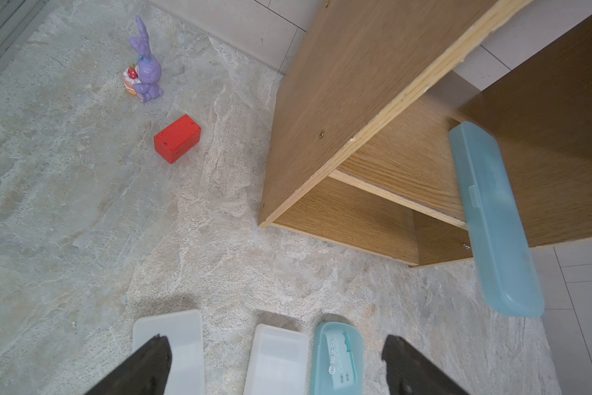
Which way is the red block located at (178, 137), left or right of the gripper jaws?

From what I can see, left.

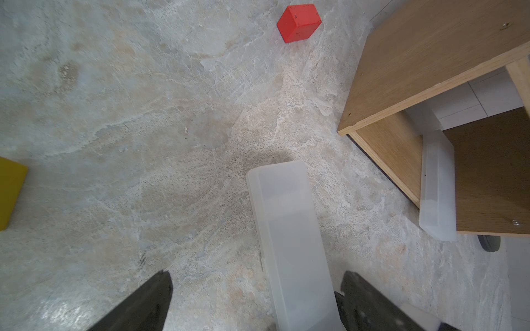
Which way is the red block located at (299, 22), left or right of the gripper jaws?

From what I can see, right.

